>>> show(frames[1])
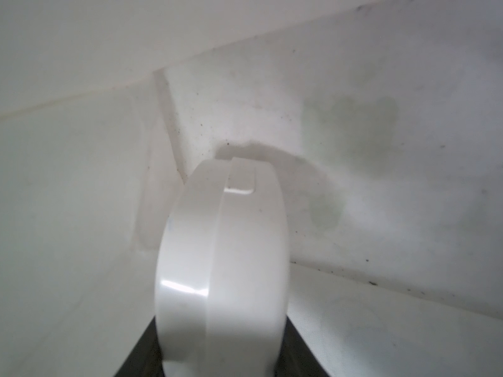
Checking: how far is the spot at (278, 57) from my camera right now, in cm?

10.0 cm

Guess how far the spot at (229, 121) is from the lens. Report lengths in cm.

11.3 cm

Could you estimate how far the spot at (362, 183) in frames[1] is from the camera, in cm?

11.4 cm

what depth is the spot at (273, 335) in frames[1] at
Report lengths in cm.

6.4 cm

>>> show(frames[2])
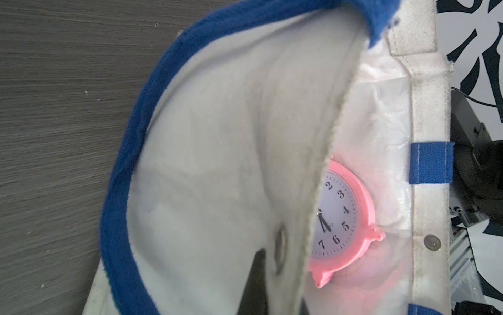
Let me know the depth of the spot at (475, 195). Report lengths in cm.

21.4 cm

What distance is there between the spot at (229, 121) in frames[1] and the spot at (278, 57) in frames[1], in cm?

3.5 cm

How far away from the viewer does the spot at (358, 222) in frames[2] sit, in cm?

23.3 cm

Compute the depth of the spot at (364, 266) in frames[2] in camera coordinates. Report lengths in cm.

23.5 cm

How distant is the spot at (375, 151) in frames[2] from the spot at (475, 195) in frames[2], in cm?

10.3 cm

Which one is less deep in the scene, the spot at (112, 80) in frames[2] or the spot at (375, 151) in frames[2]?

the spot at (375, 151) in frames[2]

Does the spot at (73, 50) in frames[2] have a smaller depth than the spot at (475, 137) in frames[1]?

no

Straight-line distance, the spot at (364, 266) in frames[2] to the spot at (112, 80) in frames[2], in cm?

33.1 cm

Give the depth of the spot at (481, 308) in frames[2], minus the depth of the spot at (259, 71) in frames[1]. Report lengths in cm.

27.1 cm

